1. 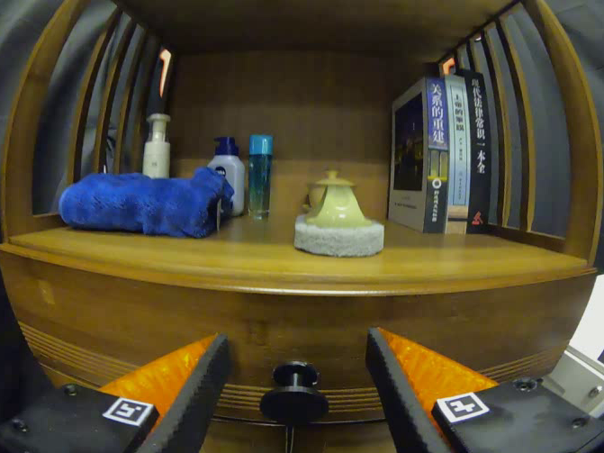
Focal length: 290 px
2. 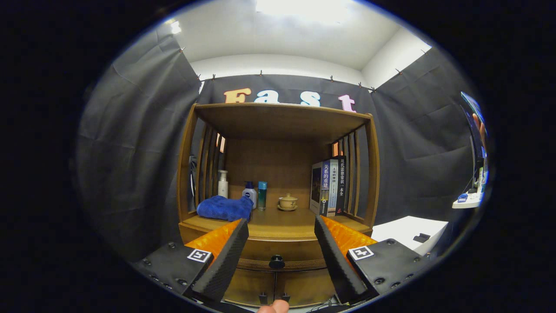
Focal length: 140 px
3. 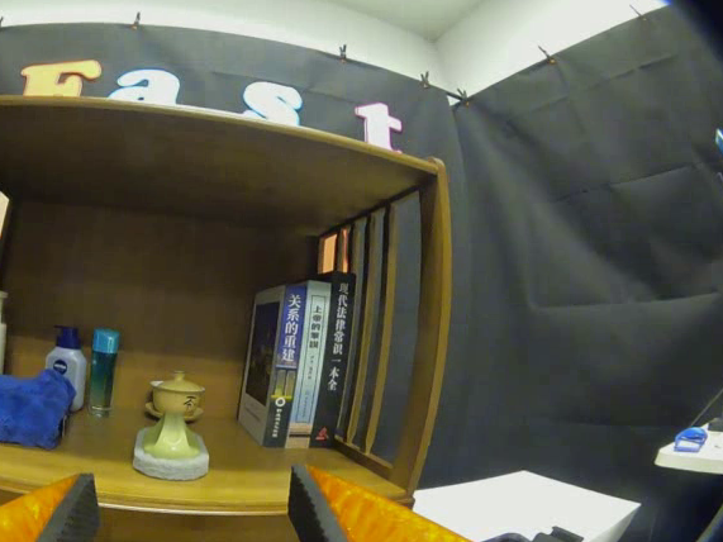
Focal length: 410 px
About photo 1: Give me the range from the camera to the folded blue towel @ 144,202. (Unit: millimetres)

242

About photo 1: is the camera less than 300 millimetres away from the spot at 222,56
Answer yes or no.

No.

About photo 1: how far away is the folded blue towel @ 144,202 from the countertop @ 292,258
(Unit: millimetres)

153

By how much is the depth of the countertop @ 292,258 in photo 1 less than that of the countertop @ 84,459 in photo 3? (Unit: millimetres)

91

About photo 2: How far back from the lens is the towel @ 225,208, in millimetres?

378

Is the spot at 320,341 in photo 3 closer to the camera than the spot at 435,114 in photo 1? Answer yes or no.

No.

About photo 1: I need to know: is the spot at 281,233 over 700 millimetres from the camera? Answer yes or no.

No.

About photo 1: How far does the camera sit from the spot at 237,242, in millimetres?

256

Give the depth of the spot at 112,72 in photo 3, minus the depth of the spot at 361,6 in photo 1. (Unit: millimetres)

616

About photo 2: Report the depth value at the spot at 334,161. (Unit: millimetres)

504

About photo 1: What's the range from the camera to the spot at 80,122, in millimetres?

264

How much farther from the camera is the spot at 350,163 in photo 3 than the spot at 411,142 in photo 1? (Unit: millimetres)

59

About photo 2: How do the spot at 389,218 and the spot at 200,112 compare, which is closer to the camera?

spot at 200,112

